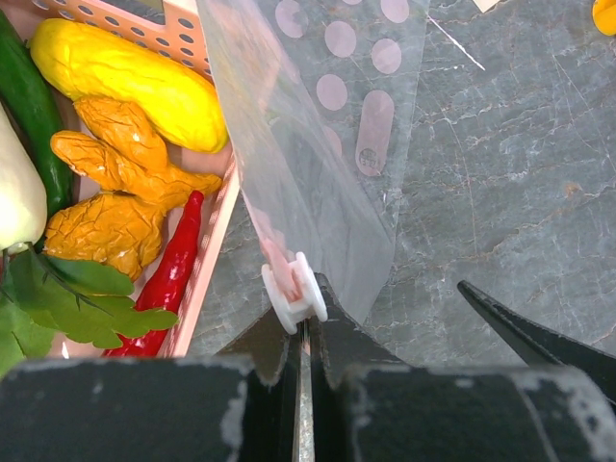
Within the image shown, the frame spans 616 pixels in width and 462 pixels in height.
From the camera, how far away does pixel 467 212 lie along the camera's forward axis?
1.125 feet

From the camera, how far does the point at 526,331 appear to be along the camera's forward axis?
0.19m

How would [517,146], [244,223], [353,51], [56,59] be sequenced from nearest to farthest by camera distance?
[56,59] → [244,223] → [353,51] → [517,146]

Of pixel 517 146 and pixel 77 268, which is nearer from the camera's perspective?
pixel 77 268

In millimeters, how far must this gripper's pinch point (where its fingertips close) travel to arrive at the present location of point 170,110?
153

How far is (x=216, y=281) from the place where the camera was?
293 millimetres

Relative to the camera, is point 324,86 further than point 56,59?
Yes

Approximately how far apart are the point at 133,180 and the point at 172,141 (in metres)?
0.03

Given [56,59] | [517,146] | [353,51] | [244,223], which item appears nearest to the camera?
[56,59]

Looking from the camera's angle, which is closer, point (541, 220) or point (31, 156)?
point (31, 156)

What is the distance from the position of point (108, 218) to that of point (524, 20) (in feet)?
1.22

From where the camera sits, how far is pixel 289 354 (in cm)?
7.9

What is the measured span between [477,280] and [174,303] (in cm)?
24.1

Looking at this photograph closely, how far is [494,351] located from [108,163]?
12.84 inches

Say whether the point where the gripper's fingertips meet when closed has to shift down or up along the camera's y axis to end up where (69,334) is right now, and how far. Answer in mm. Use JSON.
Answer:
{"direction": "down", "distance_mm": 33}

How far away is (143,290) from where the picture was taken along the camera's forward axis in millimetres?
267

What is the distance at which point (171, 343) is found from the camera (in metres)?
0.24

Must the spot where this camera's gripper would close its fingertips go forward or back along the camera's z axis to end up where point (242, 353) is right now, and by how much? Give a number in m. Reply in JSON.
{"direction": "back", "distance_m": 0.069}

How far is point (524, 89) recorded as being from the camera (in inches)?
14.07

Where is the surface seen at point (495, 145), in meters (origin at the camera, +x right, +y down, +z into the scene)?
(0.159, -0.072, 0.350)

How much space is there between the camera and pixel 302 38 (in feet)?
1.01

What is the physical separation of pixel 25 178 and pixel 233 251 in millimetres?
130

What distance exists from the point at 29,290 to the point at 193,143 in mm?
121

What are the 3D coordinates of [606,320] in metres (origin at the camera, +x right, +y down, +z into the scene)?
(0.278, 0.083, 0.380)

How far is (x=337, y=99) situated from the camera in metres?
0.32

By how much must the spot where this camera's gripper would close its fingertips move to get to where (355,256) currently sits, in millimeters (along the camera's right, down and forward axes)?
(36, 0, 165)

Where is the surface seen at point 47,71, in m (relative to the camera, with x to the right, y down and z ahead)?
(-0.149, -0.091, 0.238)
